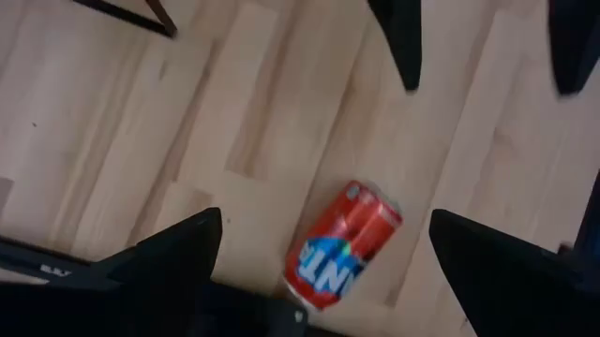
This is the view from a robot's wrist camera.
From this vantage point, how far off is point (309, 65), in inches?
Point (309, 65) sits about 12.8 in away.
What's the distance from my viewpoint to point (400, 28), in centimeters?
Looks like 15.3 cm.
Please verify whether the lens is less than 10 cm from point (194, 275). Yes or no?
Yes.
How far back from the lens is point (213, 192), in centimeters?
I'd estimate 31.5 cm.
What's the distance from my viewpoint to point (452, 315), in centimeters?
It's roughly 35.3 cm from the lens.
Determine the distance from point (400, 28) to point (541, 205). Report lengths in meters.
Approximately 0.342 m.
